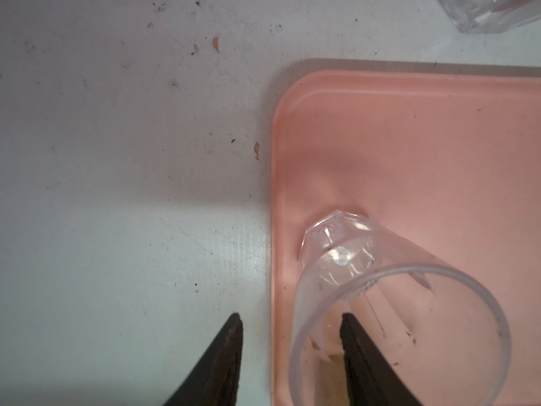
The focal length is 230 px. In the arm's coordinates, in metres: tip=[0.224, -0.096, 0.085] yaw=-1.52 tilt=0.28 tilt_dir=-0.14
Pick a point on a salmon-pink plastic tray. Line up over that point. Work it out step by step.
Salmon-pink plastic tray: pixel (475, 162)
Where the gripper would land: (289, 331)
Offset right in the picture ≈ 0.136 m
Offset up in the picture ≈ 0.060 m
Picture right, in the arm's axes = (cos(yaw), sin(yaw)) = (cos(-1.52), sin(-1.52)) = (0.051, -0.999)
Picture up, in the arm's axes = (-sin(yaw), cos(yaw)) = (0.999, 0.051)
Move = offset right * picture right + offset up * picture up = 0.136 * (0.051, -0.999) + 0.060 * (0.999, 0.051) = (0.067, -0.133) m
Target = tip + move = (0.224, -0.096) + (0.067, -0.133) = (0.291, -0.229) m
Distance to move = sqrt(0.067^2 + (-0.133)^2) = 0.149 m
Lined up before moving (within 0.02 m)? 0.149 >= 0.02, so no
